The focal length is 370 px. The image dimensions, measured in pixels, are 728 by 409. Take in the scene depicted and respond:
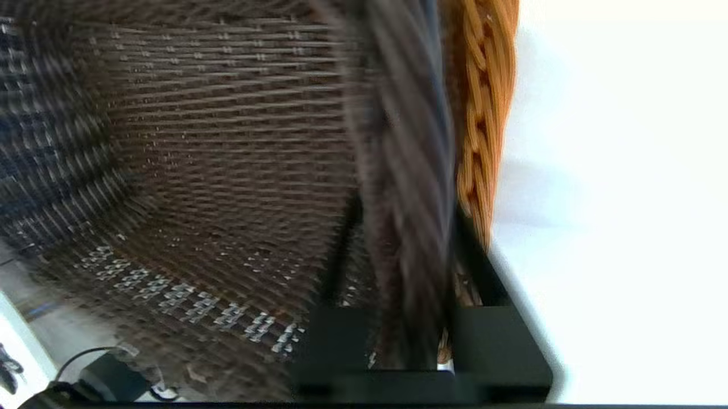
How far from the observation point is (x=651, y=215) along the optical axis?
228 millimetres

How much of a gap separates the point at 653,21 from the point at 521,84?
70 millimetres

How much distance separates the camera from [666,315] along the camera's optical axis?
0.803 feet

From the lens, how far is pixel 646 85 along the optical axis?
20.8cm

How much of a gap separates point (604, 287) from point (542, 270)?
0.041 metres

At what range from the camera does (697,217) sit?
0.718 ft

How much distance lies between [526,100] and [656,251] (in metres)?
0.128

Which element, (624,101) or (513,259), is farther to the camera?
(513,259)

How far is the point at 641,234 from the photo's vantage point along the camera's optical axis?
0.235m

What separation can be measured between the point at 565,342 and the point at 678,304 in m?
0.078

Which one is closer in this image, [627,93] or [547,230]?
[627,93]

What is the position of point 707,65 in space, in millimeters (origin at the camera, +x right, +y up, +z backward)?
(182, 75, -195)

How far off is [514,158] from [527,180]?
19 mm

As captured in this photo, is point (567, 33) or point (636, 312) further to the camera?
point (636, 312)

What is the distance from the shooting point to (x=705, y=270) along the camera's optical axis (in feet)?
0.742

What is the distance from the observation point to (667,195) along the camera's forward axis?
0.221 meters

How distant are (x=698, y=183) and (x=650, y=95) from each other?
5.9 cm

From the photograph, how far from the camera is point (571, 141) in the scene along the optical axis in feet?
0.769

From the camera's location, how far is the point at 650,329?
0.252 m

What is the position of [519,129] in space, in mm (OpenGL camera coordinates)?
(103, 52, -245)

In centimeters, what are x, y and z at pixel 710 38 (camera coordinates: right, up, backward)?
(17.9, 8.7, -19.1)
